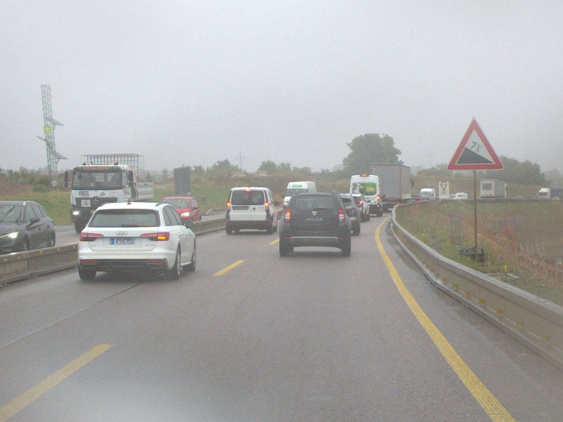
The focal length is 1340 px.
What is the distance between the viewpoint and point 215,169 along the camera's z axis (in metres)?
22.9

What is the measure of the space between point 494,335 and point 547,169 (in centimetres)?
1277

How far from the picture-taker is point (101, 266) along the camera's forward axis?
22.7m

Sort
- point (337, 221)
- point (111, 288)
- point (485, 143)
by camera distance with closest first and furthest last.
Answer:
point (111, 288)
point (485, 143)
point (337, 221)

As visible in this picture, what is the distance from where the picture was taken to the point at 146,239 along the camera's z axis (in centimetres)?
2279

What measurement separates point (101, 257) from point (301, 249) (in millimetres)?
11064

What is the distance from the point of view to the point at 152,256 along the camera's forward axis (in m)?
22.7

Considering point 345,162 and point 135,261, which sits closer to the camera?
point 135,261

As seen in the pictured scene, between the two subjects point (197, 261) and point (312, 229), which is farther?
point (312, 229)

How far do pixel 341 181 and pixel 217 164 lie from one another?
4.81 meters

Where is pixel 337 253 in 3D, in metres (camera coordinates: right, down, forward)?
(1.14, 0.85, 27.01)

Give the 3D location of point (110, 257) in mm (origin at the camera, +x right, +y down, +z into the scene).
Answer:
(-2894, 780, 22737)

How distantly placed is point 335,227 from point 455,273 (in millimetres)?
10571

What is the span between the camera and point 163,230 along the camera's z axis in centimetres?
2284

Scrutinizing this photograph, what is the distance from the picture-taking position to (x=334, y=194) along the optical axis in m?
27.1

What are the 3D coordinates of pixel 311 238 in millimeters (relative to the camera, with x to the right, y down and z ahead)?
(730, 661, 32625)

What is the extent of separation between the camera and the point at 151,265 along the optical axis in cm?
2274

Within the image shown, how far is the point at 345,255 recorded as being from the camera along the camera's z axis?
32.7m

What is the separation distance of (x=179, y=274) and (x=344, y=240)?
10.4 meters

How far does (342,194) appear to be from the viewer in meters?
27.1

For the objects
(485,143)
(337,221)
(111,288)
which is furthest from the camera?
(337,221)

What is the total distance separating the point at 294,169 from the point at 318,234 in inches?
66.5

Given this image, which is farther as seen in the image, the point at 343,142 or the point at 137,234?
the point at 343,142
